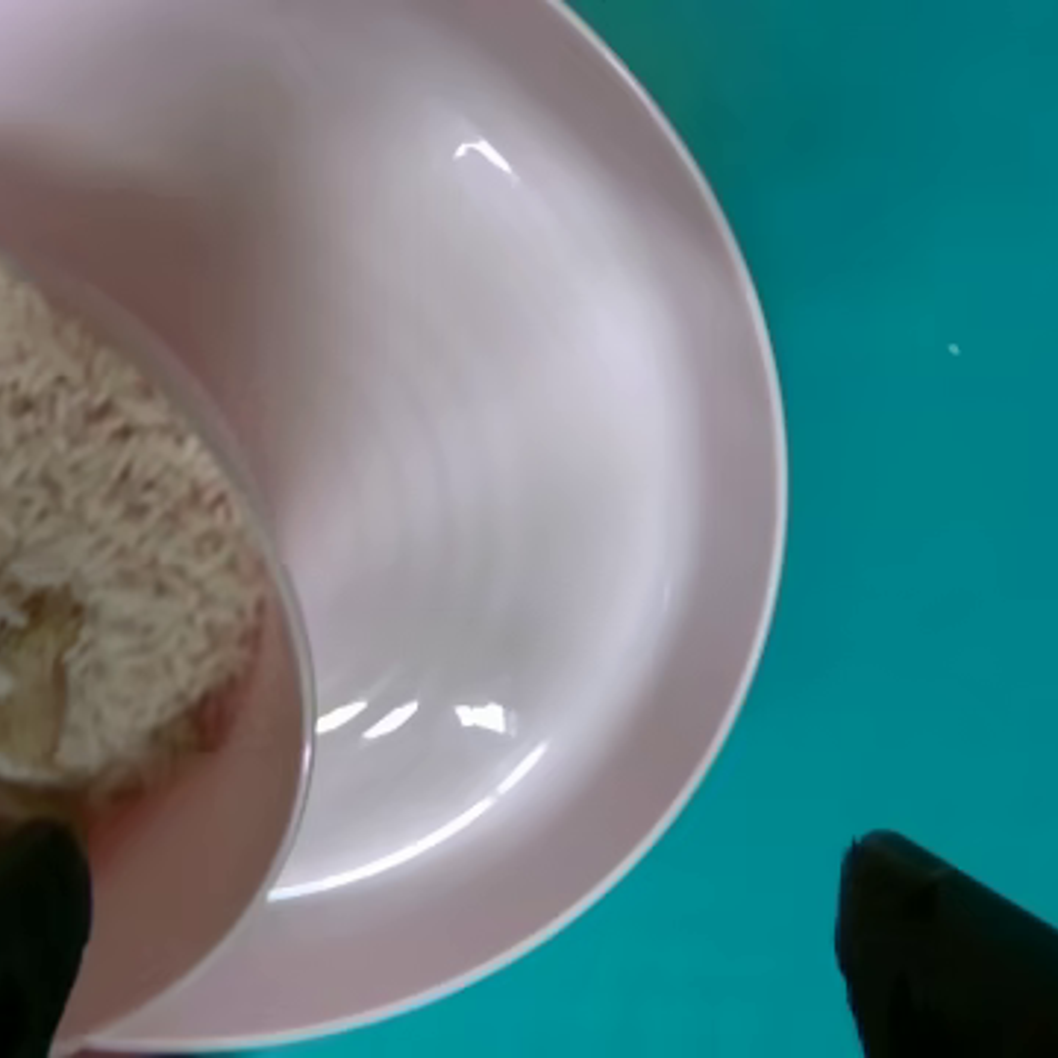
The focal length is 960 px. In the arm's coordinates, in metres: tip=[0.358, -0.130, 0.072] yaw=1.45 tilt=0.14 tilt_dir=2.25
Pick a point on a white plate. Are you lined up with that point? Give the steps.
White plate: at (368, 186)
Going straight down, the gripper lands at: (423, 584)
Gap right in the image ≈ -0.008 m
Gap up in the image ≈ 0.063 m
Image right, in the arm's axes = (cos(yaw), sin(yaw)) = (cos(1.45), sin(1.45)) = (0.121, 0.993)
Image up, in the arm's axes = (-sin(yaw), cos(yaw)) = (-0.993, 0.121)
Move = gap right × image right + gap up × image up = -0.008 × (0.121, 0.993) + 0.063 × (-0.993, 0.121) = (-0.064, 0.000) m
New position = tip + move = (0.358, -0.130) + (-0.064, 0.000) = (0.294, -0.130) m
Distance to move = √((-0.064)² + 0.000²) = 0.064 m
Lined up (within 0.02 m)? 0.064 ≥ 0.02, so no
